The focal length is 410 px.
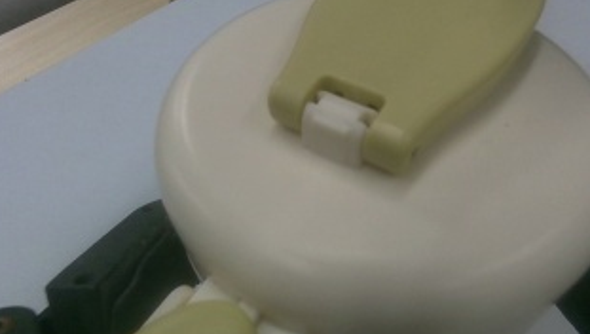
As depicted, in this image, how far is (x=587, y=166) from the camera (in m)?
0.050

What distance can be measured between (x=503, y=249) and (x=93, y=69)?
0.929 feet

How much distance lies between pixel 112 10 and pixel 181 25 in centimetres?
10.0

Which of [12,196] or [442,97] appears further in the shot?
[12,196]

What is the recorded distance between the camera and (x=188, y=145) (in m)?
0.062

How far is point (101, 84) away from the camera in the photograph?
0.864ft

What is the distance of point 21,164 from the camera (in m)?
0.224

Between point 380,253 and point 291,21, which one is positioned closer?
point 380,253

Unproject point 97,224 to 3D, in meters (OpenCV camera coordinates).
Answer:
(-0.091, 0.027, 0.197)

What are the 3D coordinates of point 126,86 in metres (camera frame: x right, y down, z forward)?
(-0.101, -0.048, 0.260)

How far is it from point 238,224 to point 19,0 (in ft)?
5.528

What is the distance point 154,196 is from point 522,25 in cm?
18.3

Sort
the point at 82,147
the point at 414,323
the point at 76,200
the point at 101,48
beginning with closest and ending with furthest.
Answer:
1. the point at 414,323
2. the point at 76,200
3. the point at 82,147
4. the point at 101,48

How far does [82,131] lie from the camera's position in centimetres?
23.7

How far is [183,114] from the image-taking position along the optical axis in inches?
2.68

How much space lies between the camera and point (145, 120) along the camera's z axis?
241 mm

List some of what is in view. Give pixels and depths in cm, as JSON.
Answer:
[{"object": "container", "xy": [382, 236], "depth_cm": 4.5}]

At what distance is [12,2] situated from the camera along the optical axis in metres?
1.377
